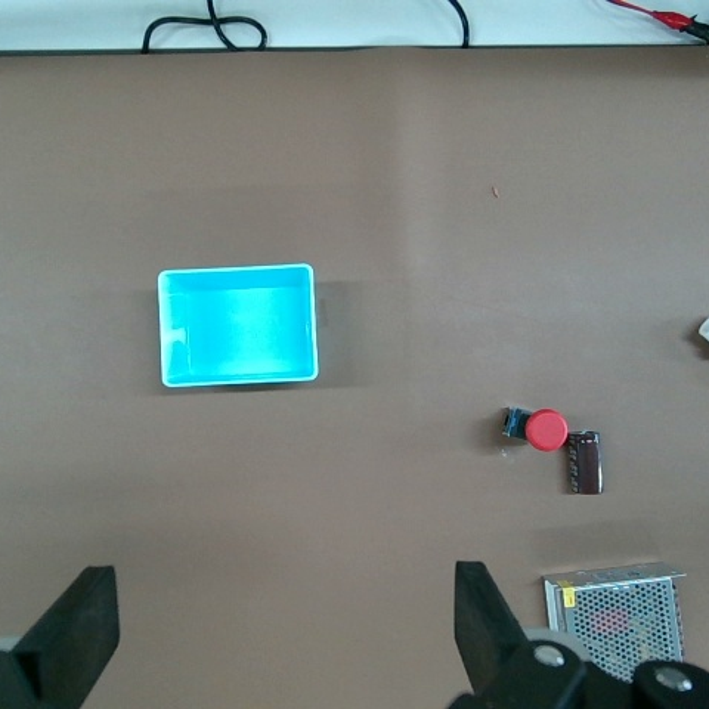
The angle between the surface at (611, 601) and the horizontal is 7°.
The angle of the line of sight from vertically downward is 4°.
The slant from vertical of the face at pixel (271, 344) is 89°.
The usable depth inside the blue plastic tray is 6.7 cm.
